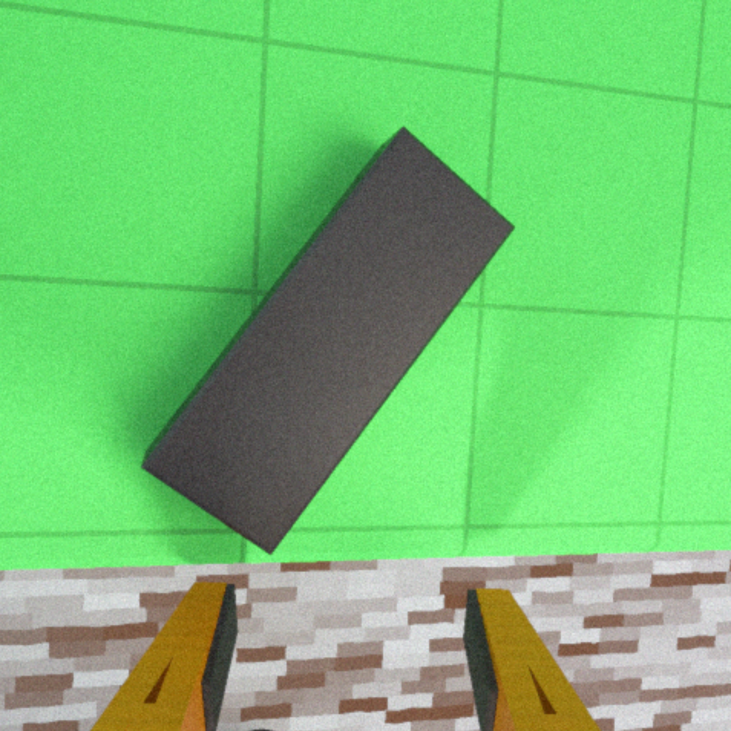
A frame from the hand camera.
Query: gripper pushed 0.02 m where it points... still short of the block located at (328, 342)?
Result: no
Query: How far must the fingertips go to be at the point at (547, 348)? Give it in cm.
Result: roughly 4.7 cm
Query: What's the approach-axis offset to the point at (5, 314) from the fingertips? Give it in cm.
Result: Approx. 1.0 cm.
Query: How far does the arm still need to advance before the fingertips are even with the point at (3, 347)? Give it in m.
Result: Roughly 0.008 m.
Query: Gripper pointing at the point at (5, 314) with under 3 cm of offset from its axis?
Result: no
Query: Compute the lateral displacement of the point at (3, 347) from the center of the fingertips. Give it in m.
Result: From here, 0.044 m to the left.
